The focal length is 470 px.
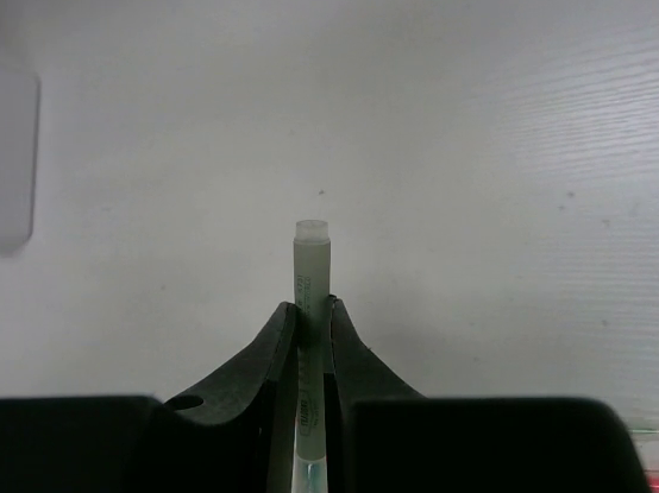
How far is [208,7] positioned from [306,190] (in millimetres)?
142

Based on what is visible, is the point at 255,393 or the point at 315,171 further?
the point at 315,171

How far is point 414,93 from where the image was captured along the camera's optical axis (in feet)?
0.796

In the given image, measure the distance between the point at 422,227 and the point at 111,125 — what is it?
253mm

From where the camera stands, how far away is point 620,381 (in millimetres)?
204

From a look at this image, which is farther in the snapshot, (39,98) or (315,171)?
(39,98)

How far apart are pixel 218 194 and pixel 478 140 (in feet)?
0.544

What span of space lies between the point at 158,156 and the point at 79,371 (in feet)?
0.641

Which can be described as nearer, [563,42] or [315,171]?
[563,42]

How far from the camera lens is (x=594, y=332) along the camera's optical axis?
8.18 inches

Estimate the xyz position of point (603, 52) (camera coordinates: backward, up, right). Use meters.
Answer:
(-0.202, 0.084, 0.119)

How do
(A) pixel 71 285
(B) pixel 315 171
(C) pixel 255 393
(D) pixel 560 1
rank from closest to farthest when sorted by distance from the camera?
(C) pixel 255 393 → (D) pixel 560 1 → (B) pixel 315 171 → (A) pixel 71 285

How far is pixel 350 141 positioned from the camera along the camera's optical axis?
0.261m

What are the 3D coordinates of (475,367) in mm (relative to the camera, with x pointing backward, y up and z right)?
(-233, -61, 73)

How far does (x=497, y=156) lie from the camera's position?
22.4 centimetres

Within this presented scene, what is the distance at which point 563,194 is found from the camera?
21.2 centimetres

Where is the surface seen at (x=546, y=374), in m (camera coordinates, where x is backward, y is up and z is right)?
(-0.218, -0.060, 0.102)

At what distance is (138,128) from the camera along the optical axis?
34.0 centimetres

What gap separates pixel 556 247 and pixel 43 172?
1.302ft

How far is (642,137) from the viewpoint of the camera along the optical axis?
197 mm

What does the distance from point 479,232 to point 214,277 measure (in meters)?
0.172

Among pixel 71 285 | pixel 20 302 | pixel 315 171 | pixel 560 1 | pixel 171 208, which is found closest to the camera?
pixel 560 1

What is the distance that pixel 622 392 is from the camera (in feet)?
0.667
